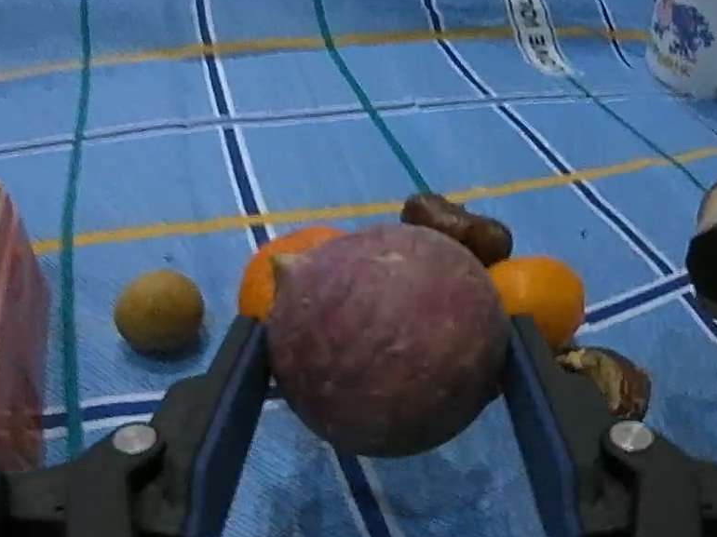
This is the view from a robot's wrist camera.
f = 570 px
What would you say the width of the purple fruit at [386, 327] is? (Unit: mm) 45mm
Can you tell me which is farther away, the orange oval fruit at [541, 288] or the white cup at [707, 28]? The white cup
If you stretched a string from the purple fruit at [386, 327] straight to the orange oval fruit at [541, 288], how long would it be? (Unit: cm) 9.3cm
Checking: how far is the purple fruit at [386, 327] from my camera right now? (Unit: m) 0.095m
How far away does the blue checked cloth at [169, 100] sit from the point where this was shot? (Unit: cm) 29.4cm
